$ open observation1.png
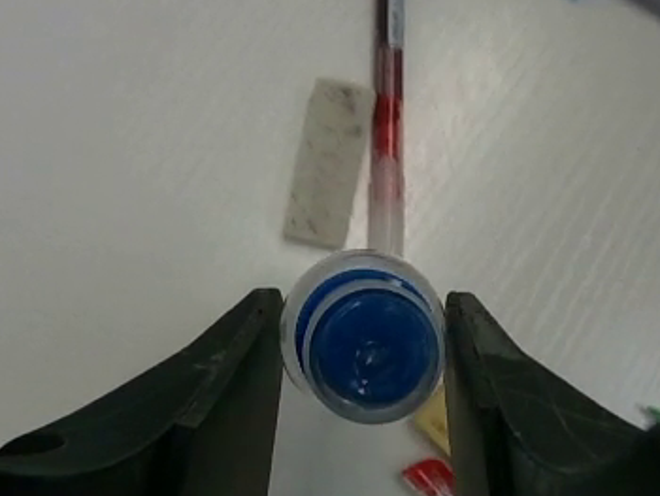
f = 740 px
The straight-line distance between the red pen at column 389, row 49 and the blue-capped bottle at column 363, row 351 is 141 mm.
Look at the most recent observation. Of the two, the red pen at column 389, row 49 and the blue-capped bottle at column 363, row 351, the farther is the red pen.
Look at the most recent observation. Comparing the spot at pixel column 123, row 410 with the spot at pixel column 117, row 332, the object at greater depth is the spot at pixel column 117, row 332.
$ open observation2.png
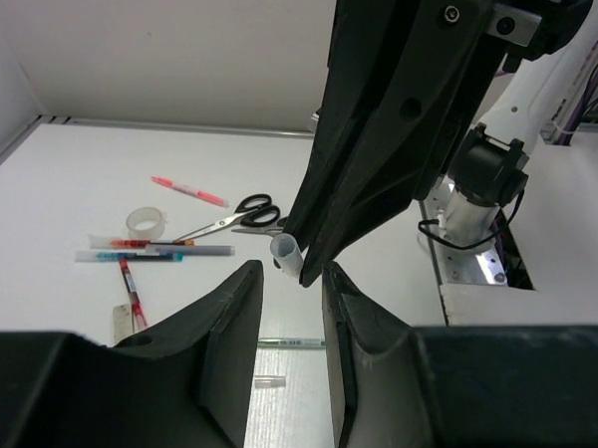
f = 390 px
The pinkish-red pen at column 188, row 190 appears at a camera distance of 618 mm.
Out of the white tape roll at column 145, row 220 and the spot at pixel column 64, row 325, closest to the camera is the spot at pixel column 64, row 325.
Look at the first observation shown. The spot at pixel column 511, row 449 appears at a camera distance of 71 mm.
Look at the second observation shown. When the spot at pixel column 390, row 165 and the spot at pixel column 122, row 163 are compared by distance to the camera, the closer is the spot at pixel column 390, row 165.
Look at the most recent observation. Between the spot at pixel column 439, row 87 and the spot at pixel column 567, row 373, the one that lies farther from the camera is the spot at pixel column 439, row 87.
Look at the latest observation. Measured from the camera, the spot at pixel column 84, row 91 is 785 mm away.
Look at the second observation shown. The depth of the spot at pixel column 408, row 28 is 147 mm.
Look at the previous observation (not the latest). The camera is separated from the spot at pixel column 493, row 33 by 255 mm.
